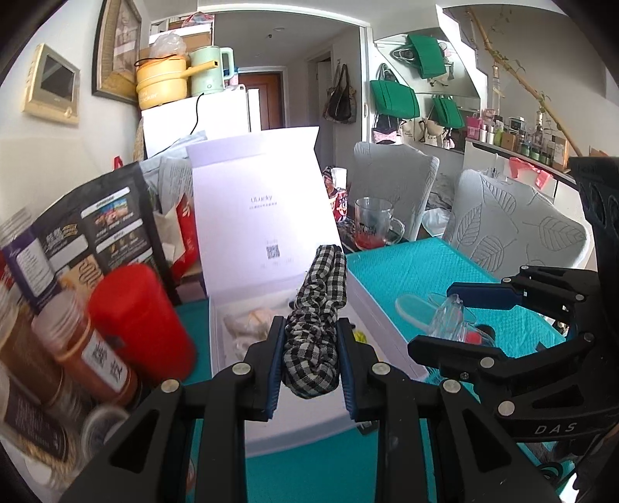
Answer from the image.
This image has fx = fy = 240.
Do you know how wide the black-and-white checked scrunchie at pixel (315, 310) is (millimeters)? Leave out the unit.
24
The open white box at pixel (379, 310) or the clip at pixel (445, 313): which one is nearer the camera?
clip
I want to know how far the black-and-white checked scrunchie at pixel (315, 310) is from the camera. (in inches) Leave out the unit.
4.5
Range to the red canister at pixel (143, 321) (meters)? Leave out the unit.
0.202
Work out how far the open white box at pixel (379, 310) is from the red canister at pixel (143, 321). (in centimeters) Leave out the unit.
28.5
